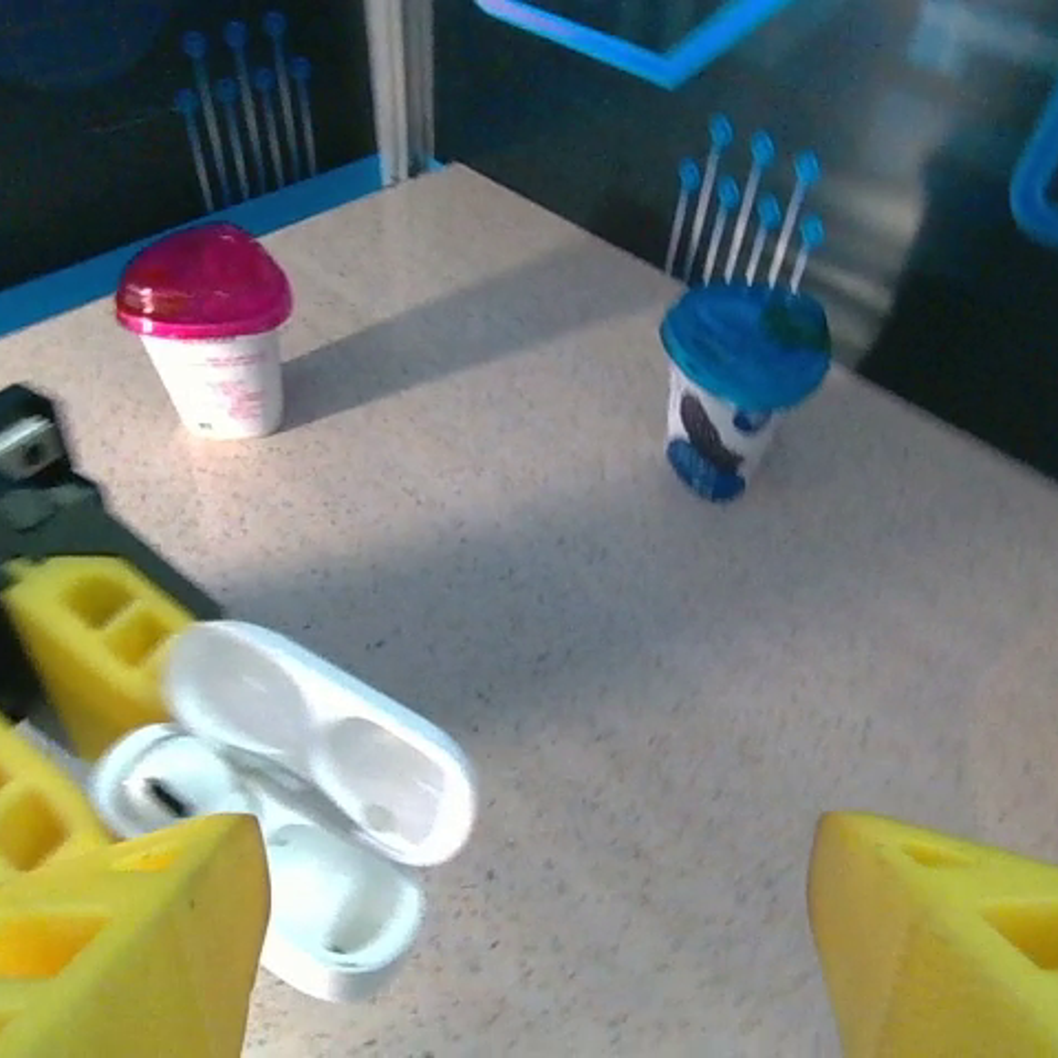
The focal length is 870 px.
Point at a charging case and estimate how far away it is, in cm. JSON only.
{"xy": [358, 792], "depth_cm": 14.1}
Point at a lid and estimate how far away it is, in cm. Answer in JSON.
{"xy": [206, 281], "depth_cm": 49.2}
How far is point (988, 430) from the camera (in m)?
0.588
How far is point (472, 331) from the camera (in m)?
0.650
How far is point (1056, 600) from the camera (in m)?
0.503
